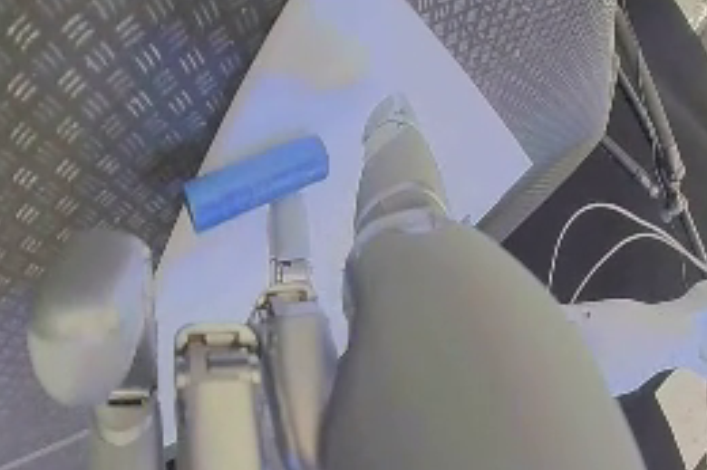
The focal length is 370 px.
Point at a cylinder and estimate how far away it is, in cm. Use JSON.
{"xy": [254, 180], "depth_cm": 12.4}
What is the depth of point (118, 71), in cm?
7.8
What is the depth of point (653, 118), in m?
0.543
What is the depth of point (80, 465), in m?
0.248
